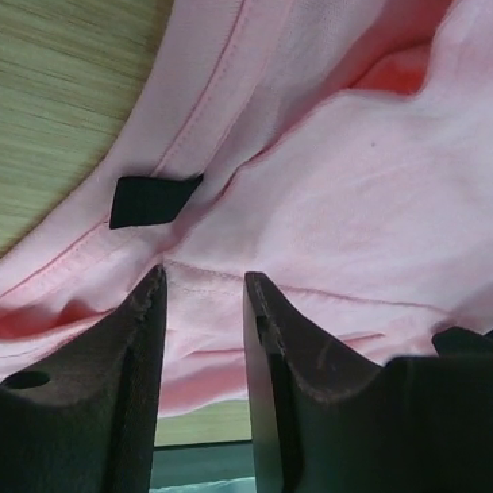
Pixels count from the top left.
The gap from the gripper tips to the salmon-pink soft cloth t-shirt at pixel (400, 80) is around 7.4 centimeters.
